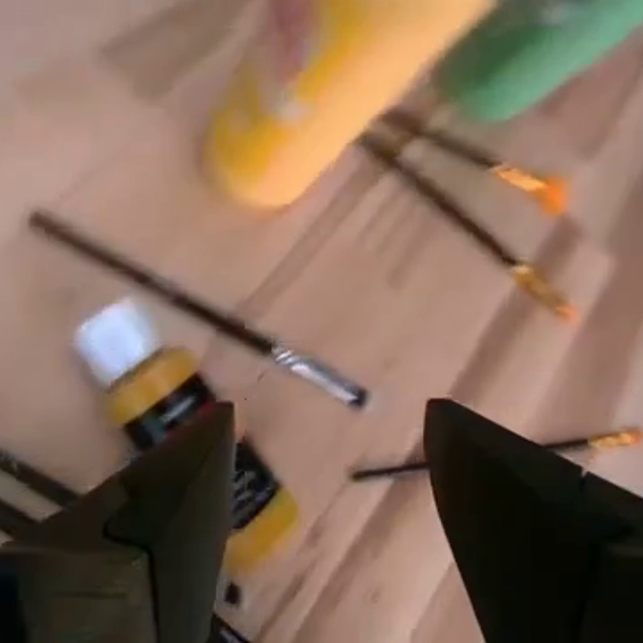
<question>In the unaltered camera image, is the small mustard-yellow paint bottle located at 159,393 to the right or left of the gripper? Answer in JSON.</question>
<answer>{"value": "left"}</answer>
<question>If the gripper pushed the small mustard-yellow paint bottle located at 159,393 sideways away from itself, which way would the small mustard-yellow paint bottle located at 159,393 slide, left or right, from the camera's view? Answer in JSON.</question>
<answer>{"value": "left"}</answer>
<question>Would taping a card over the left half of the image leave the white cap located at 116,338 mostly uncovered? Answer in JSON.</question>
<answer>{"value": "no"}</answer>
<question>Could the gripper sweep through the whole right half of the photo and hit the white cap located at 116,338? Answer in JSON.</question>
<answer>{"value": "no"}</answer>
